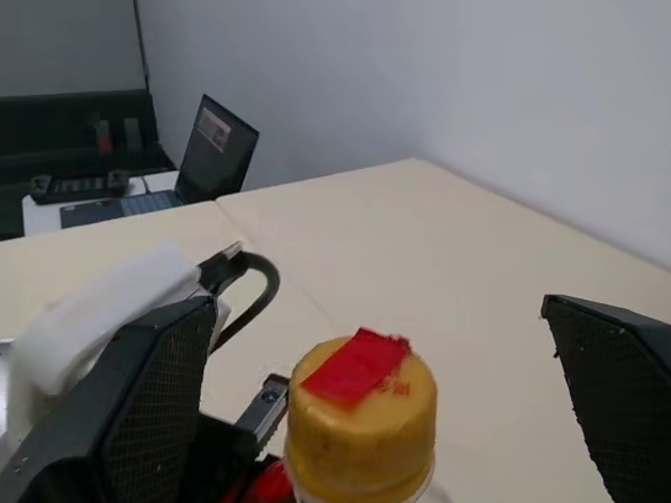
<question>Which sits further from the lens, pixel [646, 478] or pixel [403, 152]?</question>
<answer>Pixel [403, 152]</answer>
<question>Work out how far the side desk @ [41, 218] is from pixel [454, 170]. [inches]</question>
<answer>30.6 inches</answer>
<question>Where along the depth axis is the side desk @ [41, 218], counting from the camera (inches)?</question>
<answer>36.4 inches</answer>
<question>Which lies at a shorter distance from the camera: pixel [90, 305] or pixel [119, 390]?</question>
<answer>Pixel [119, 390]</answer>
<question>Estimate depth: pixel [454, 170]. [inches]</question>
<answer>31.9 inches</answer>
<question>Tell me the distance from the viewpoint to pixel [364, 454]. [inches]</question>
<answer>3.0 inches</answer>
